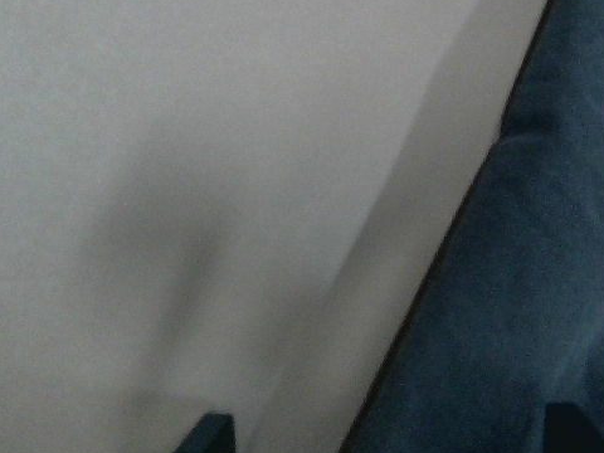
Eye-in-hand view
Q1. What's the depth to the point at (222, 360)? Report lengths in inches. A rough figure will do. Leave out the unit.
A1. 6

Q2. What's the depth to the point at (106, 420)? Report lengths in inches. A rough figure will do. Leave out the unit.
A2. 5

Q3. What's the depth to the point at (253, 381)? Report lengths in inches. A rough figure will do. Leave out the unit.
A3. 6

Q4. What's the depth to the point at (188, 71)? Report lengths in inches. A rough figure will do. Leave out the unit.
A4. 5

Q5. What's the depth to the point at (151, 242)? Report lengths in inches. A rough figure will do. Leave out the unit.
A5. 5

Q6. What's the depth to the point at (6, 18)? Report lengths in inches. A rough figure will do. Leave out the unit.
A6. 5

